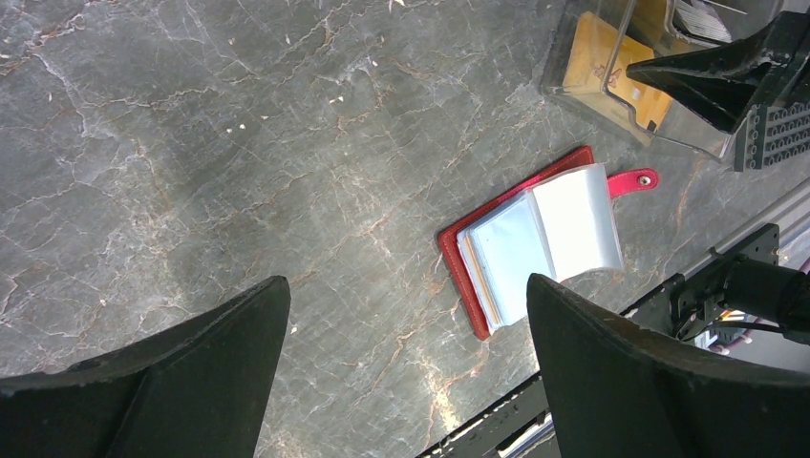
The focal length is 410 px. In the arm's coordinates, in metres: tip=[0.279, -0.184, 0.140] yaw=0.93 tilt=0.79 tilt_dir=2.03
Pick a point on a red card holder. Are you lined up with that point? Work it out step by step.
Red card holder: at (636, 180)
Where the gripper would land, going straight down: (322, 223)
Gap right in the picture ≈ 0.288 m
Gap up in the picture ≈ 0.018 m
Picture right, in the arm's axes = (cos(yaw), sin(yaw)) = (cos(0.93), sin(0.93)) = (0.598, 0.802)
Picture up, in the arm's axes = (-sin(yaw), cos(yaw)) = (-0.802, 0.598)
Move = gap right × picture right + gap up × picture up = 0.288 × (0.598, 0.802) + 0.018 × (-0.802, 0.598) = (0.158, 0.242) m
Goal = tip + move = (0.279, -0.184) + (0.158, 0.242) = (0.437, 0.058) m
Distance to move = √(0.158² + 0.242²) = 0.289 m
Lined up (within 0.02 m)? 0.289 ≥ 0.02, so no
